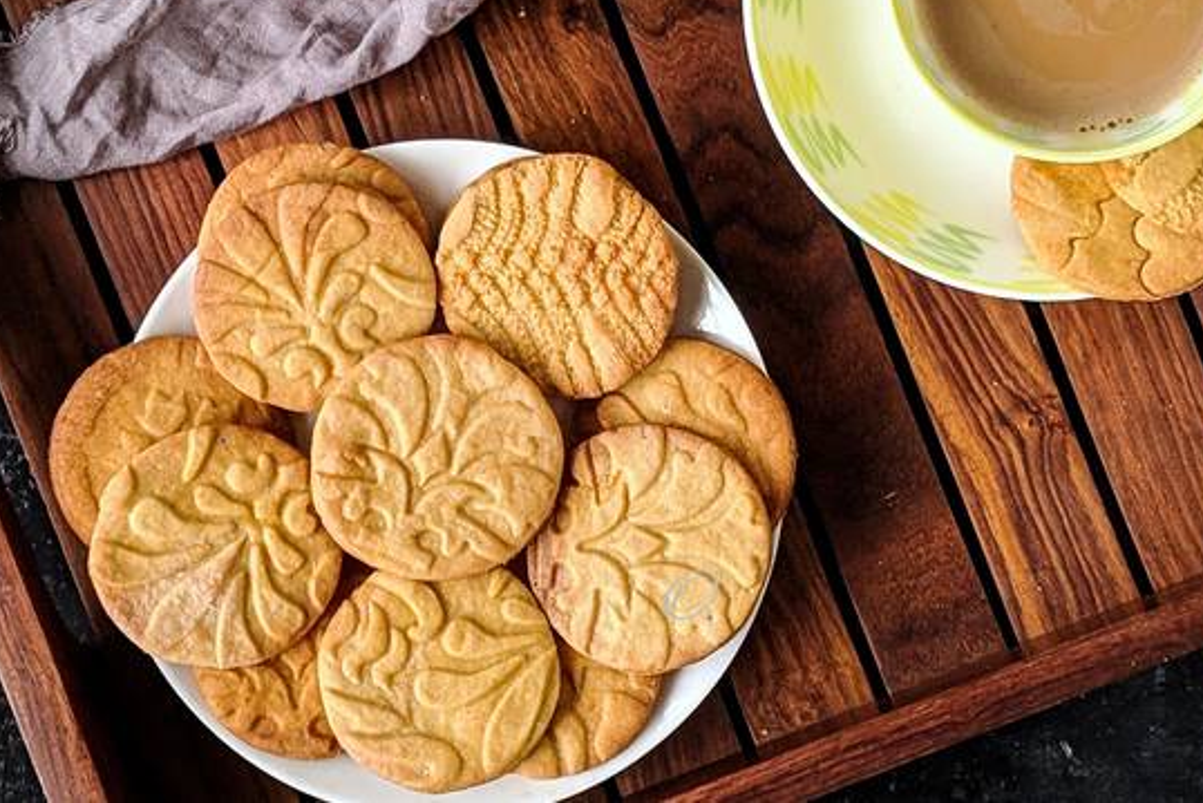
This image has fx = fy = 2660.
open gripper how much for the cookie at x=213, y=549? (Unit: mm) 60 millimeters
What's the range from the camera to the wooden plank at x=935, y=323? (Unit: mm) 677 millimeters
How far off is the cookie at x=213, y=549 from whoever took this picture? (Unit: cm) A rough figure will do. 64 centimeters
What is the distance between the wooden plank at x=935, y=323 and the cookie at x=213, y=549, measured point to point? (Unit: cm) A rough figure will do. 19 centimeters
